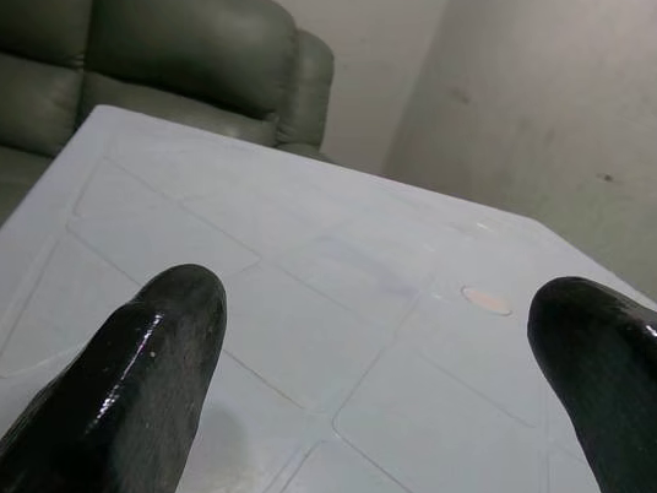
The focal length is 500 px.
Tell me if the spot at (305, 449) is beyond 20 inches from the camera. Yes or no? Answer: No
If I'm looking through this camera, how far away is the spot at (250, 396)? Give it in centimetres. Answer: About 25.0 centimetres
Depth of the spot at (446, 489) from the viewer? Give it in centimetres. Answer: About 23.4 centimetres
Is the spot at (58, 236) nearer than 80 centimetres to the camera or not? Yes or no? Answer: Yes
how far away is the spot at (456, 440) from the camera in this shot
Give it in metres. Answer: About 0.270 metres
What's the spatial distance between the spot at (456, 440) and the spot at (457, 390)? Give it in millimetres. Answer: About 51 millimetres
